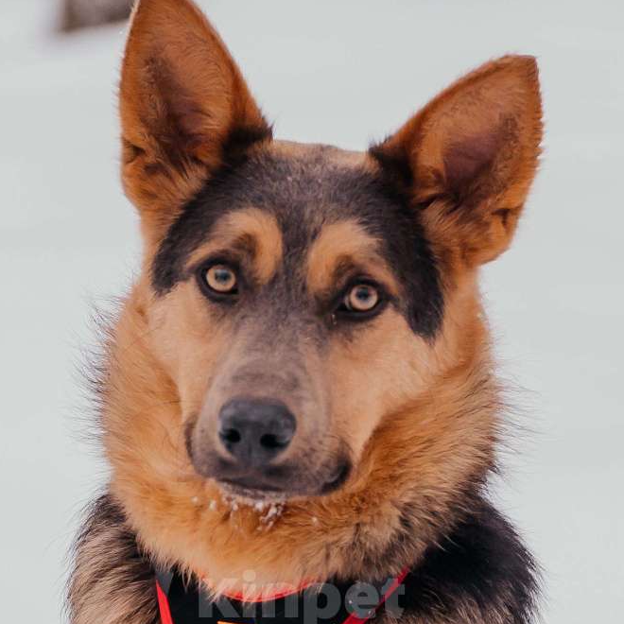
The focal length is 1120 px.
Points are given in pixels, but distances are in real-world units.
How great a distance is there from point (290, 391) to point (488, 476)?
2.69 ft

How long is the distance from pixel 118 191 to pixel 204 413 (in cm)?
692

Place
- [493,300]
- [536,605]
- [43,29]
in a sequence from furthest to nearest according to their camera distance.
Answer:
1. [43,29]
2. [493,300]
3. [536,605]

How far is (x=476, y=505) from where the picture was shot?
3.34m

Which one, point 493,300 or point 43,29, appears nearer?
point 493,300

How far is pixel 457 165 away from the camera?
3.44m

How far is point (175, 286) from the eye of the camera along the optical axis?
3.33 metres

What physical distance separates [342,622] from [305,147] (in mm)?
1477

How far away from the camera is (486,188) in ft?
11.2

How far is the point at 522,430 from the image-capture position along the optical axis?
3.52 meters

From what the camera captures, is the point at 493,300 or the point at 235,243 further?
the point at 493,300

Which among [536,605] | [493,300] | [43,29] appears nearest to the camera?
[536,605]

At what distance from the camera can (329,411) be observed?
9.89 ft

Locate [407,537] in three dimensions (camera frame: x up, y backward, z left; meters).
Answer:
(-0.65, -3.22, -0.28)

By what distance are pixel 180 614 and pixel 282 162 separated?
1.39 meters

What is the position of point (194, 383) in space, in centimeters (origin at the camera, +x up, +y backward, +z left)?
(-20, -316, 33)

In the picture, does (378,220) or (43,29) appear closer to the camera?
(378,220)

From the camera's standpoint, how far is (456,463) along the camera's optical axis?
331 centimetres

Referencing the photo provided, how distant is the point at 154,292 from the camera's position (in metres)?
3.40

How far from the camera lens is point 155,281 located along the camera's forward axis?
341cm

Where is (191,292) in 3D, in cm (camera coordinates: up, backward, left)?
(6, -328, 35)

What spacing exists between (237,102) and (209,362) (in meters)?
0.84

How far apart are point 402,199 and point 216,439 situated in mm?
1033
